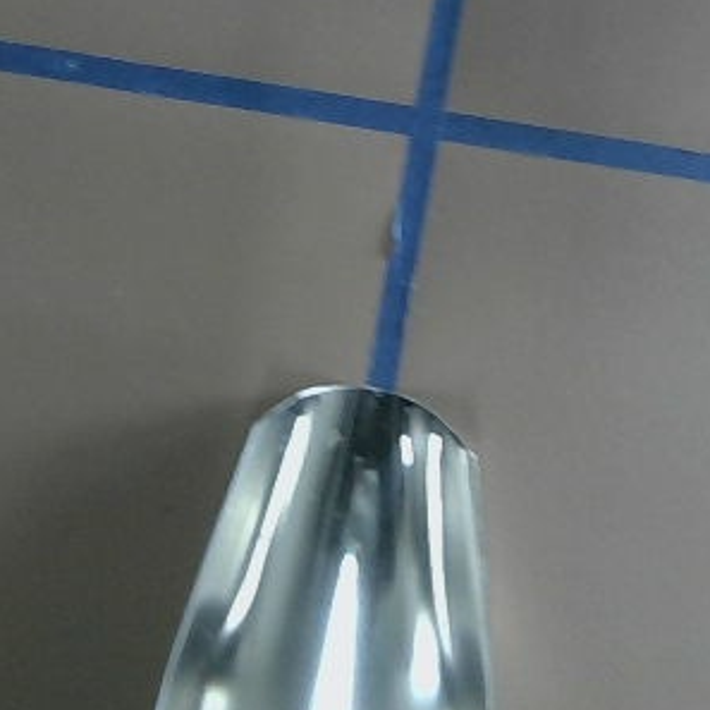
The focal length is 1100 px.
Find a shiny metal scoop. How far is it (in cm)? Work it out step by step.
Location: (331, 646)
Endpoints: (197, 582), (484, 582)
Size in pixels = 484 − 197 = 287 px
Real size ≈ 8.8 cm
Distance = focal length × real size / size in pixels = 1100 × 8.8 / 287 = 33.7 cm
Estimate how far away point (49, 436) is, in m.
0.358
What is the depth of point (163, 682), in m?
0.356
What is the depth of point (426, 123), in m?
0.368
